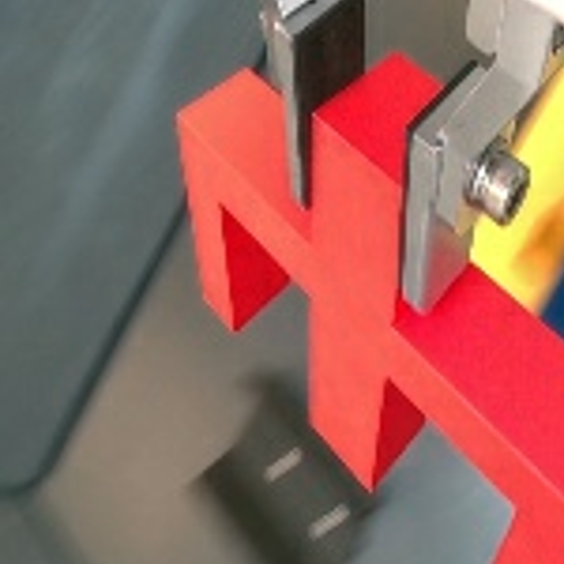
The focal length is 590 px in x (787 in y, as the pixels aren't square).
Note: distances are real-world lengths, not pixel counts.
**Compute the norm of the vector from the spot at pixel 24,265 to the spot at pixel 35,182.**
5.6 cm

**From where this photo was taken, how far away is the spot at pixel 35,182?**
52.4 cm

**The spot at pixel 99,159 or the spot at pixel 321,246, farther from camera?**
The spot at pixel 99,159

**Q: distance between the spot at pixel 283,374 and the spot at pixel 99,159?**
21.0 cm

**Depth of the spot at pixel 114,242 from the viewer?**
54.2 cm

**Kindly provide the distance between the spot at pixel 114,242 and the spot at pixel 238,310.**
34.2 cm

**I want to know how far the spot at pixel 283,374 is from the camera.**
48.7 cm

